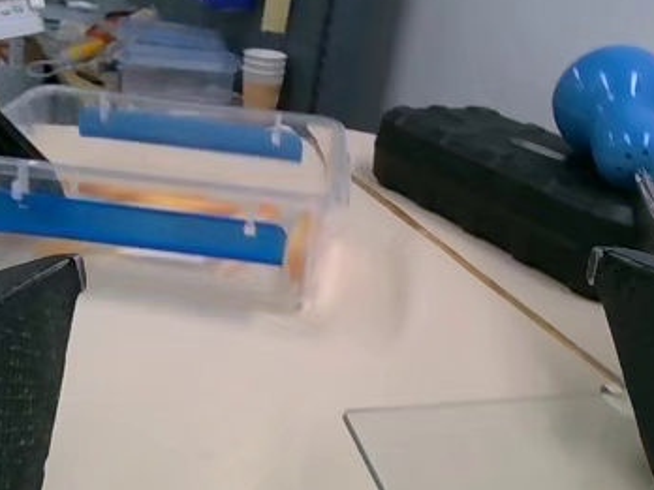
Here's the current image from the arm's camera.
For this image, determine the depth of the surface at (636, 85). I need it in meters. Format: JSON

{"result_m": 0.517}

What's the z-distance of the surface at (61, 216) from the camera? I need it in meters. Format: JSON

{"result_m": 0.356}

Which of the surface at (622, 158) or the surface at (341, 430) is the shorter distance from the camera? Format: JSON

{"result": "surface at (341, 430)"}

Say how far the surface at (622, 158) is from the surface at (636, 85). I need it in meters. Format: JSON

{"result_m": 0.074}

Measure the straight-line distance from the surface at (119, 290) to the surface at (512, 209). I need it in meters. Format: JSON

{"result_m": 0.261}

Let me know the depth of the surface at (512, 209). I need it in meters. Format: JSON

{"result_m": 0.499}

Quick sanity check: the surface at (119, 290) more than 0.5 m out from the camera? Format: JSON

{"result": false}

